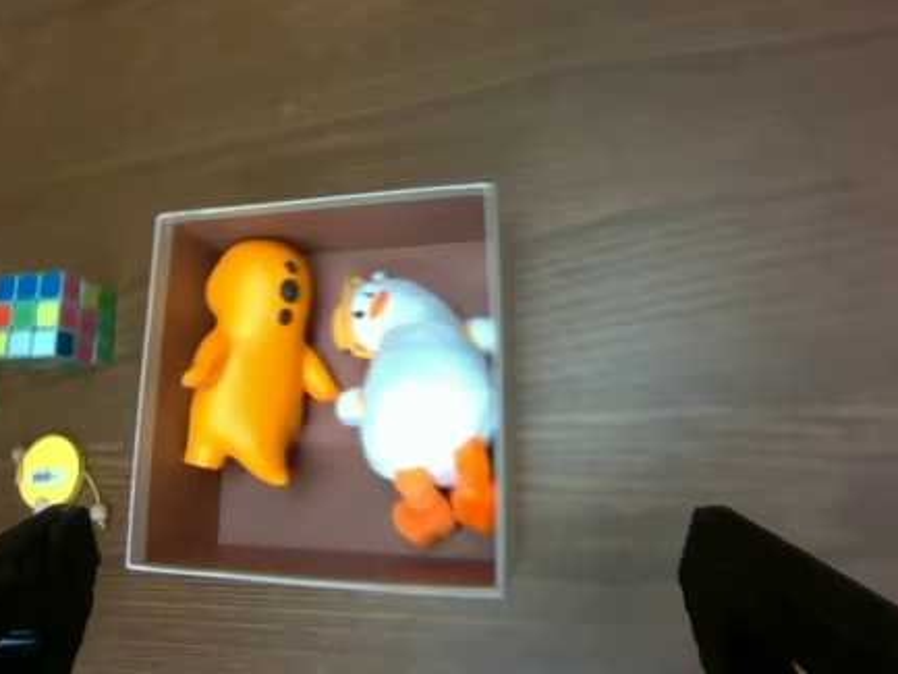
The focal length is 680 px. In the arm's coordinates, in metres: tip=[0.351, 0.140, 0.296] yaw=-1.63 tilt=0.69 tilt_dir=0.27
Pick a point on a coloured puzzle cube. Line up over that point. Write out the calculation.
Coloured puzzle cube: pixel (54, 312)
Going straight down, the gripper lands at: (510, 478)
Gap right in the image ≈ -0.290 m
Gap up in the image ≈ 0.099 m
Image right, in the arm's axes = (cos(yaw), sin(yaw)) = (cos(-1.63), sin(-1.63)) = (-0.059, -0.998)
Image up, in the arm's axes = (-sin(yaw), cos(yaw)) = (0.998, -0.059)
Move = gap right × image right + gap up × image up = -0.290 × (-0.059, -0.998) + 0.099 × (0.998, -0.059) = (0.116, 0.284) m
Goal = tip + move = (0.351, 0.140) + (0.116, 0.284) = (0.467, 0.424) m
Length of the move = √(0.116² + 0.284²) = 0.307 m
Lined up before the move (within 0.02 m)? 0.307 ≥ 0.02, so no
